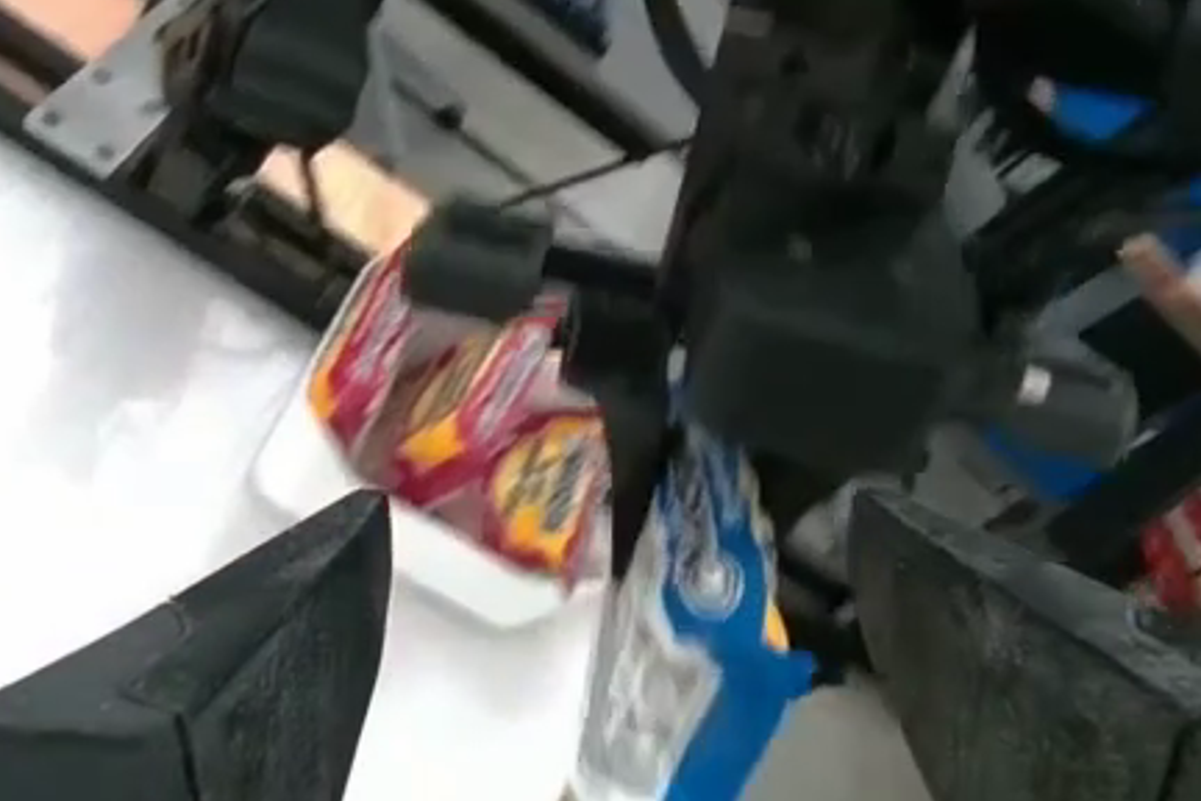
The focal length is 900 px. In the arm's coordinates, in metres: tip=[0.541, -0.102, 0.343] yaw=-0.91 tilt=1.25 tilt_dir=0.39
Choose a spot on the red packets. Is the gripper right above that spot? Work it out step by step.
Red packets: at (465, 401)
Going straight down, the gripper lands: below the picture
Gap right in the picture ~ 0.096 m
Gap up in the picture ~ 0.247 m
Picture right, in the arm's axes = (cos(yaw), sin(yaw)) = (cos(-0.91), sin(-0.91)) = (0.614, -0.790)
Picture up, in the arm's axes = (-sin(yaw), cos(yaw)) = (0.790, 0.614)
Move = gap right * picture right + gap up * picture up = 0.096 * (0.614, -0.790) + 0.247 * (0.790, 0.614) = (0.254, 0.076) m
New position = tip + move = (0.541, -0.102) + (0.254, 0.076) = (0.795, -0.026) m
Length of the move = sqrt(0.254**2 + 0.076**2) = 0.265 m
Lined up (within 0.02 m)? 0.265 >= 0.02, so no
